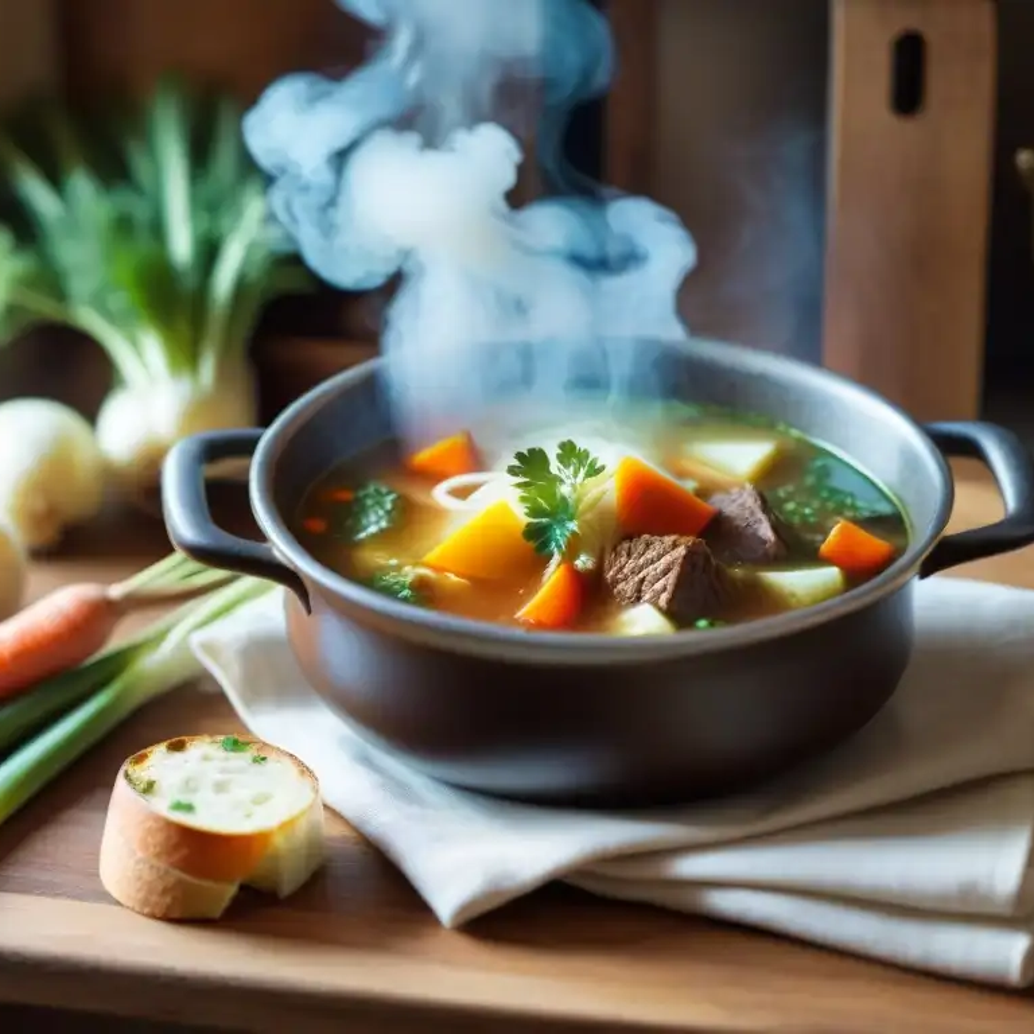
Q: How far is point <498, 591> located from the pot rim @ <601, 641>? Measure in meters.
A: approx 0.108 m
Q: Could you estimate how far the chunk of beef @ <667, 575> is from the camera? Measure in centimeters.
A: Roughly 84.9 cm.
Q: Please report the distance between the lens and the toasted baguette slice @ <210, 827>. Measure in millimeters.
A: Somewhere near 812 mm.
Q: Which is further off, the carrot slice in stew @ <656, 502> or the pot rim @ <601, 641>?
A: Farther: the carrot slice in stew
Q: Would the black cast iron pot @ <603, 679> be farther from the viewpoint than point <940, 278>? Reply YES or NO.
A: NO
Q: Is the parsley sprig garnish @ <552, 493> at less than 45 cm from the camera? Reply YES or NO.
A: NO
